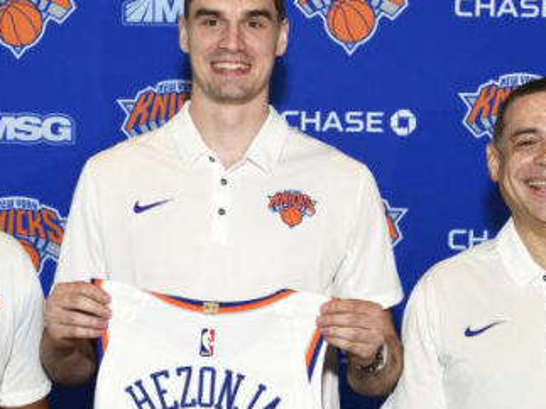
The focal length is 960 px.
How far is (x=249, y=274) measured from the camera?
220 centimetres

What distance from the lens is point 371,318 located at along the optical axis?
80.2 inches

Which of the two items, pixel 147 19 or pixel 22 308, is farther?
pixel 147 19

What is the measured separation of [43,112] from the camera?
2974mm

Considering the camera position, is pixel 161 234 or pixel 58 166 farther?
pixel 58 166

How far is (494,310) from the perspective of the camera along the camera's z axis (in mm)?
2160

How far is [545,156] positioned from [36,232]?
62.7 inches

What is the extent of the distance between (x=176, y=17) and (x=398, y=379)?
4.50 feet

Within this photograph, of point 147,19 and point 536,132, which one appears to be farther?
point 147,19

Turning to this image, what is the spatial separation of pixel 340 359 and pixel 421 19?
109cm

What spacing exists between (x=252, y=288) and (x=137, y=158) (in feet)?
1.41

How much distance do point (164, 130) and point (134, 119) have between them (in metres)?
0.65

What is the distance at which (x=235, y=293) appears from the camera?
2183mm

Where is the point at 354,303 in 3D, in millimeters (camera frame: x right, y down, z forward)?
(170, 208, 2021)

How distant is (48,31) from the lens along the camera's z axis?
297 centimetres

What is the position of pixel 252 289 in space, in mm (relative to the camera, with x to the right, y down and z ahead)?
(-47, 196, 2193)

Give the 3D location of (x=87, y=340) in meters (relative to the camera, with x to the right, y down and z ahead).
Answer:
(-0.45, 0.33, 2.29)

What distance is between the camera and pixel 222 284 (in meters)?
2.18

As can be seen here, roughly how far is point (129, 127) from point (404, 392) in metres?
1.28

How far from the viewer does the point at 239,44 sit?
225cm

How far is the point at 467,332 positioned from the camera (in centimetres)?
215
